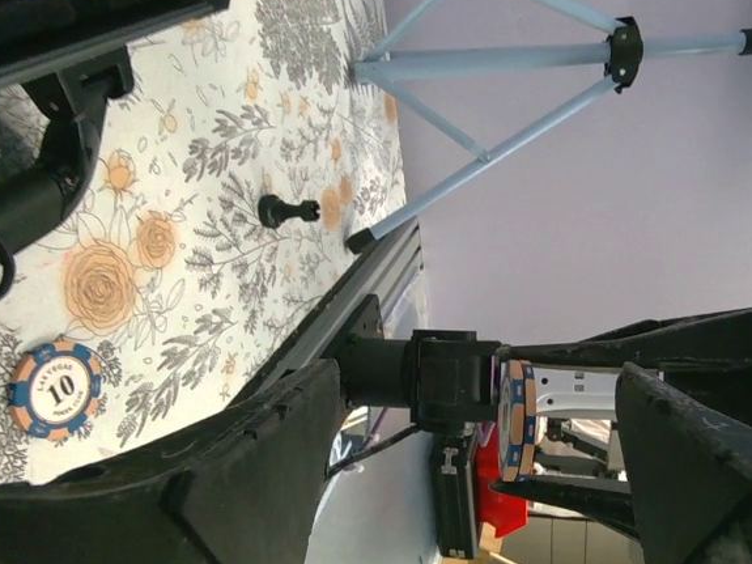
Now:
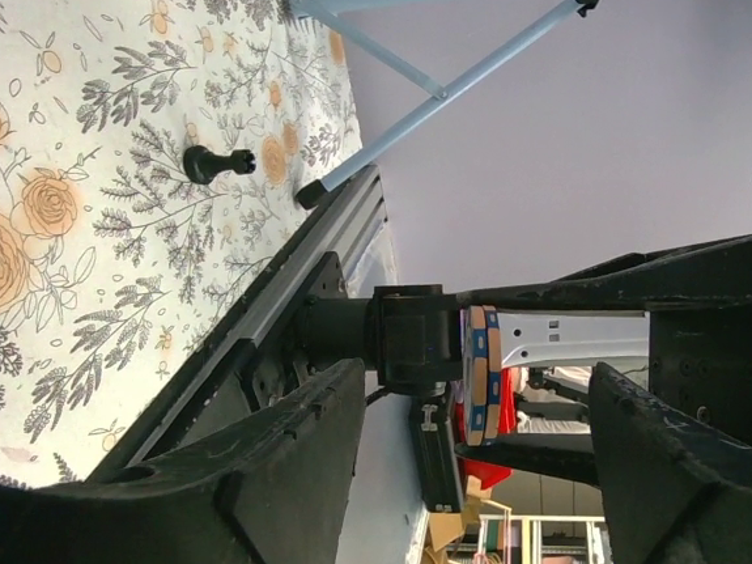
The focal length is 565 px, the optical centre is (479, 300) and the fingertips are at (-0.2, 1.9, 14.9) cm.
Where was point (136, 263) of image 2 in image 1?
[214, 295]
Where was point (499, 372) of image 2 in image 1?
[533, 416]
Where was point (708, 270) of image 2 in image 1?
[713, 336]
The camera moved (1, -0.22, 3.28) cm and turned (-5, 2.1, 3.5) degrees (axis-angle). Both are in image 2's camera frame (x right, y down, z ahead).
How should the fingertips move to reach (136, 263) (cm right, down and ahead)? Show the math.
Match in image 1: (214, 295)
Lens distortion: small
With the camera's turn undone = (214, 295) rotated by (5, -2.1, -3.5) degrees = (186, 262)
Disparity in x = 186 - 136 = 50 px
Pixels from centre = 186 - 479 = -293 px
Depth = (focal length · move right - pixels from centre · move ahead) / disparity = (565 · 1 - (-293) · 3.28) / 50 = (565 - (-961.04)) / 50 = 1526.04 / 50 = 30.5 cm
Right of the camera ≈ -18.7 cm
Down from the camera ≈ -2.0 cm
Offset = (right, down, depth) - fingertips = (-18.7, -2.0, 30.5) - (-0.2, 1.9, 14.9) = (-18.5, -3.9, 15.6) cm
Between the fingers? no
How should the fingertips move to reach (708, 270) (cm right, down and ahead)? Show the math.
Match in image 1: (713, 336)
Lens distortion: too large to triangulate
Depth by eye ≈ 14.8 cm
Right of the camera = (x - centre x) · depth / focal length = (708 - 479) · 14.8 / 565 = 6.0 cm
Down from the camera = (y - centre y) · depth / focal length = (270 - 300) · 14.8 / 565 = -0.8 cm
Offset = (right, down, depth) - fingertips = (6.0, -0.8, 14.8) - (-0.2, 1.9, 14.9) = (6.2, -2.7, -0.1) cm
Between the fingers? no
